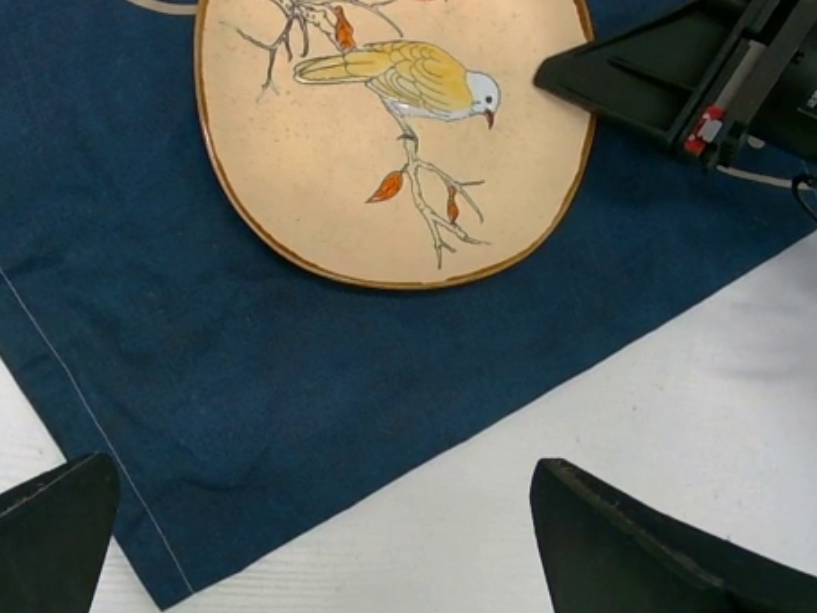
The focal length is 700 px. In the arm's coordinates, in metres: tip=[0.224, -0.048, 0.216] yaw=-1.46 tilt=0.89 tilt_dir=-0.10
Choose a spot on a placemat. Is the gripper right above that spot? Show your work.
Placemat: pixel (140, 304)
Where the gripper would land: (238, 416)
Error right in the picture ≈ -0.045 m
Error up in the picture ≈ 0.053 m
Picture right, in the arm's axes = (cos(yaw), sin(yaw)) = (cos(-1.46), sin(-1.46)) = (0.111, -0.994)
Picture up, in the arm's axes = (-sin(yaw), cos(yaw)) = (0.994, 0.111)
Move = error right · picture right + error up · picture up = -0.045 · (0.111, -0.994) + 0.053 · (0.994, 0.111) = (0.048, 0.051) m
Goal = tip + move = (0.224, -0.048) + (0.048, 0.051) = (0.272, 0.003) m
Length of the move = √(0.048² + 0.051²) = 0.070 m
Lined up (within 0.02 m)? 0.070 ≥ 0.02, so no
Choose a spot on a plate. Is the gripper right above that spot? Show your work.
Plate: pixel (385, 99)
Where the gripper would land: (238, 416)
Error right in the picture ≈ 0.071 m
Error up in the picture ≈ 0.155 m
Picture right, in the arm's axes = (cos(yaw), sin(yaw)) = (cos(-1.46), sin(-1.46)) = (0.111, -0.994)
Picture up, in the arm's axes = (-sin(yaw), cos(yaw)) = (0.994, 0.111)
Move = error right · picture right + error up · picture up = 0.071 · (0.111, -0.994) + 0.155 · (0.994, 0.111) = (0.162, -0.053) m
Goal = tip + move = (0.224, -0.048) + (0.162, -0.053) = (0.386, -0.101) m
Length of the move = √(0.162² + (-0.053)²) = 0.170 m
Lined up (within 0.02 m)? 0.170 ≥ 0.02, so no
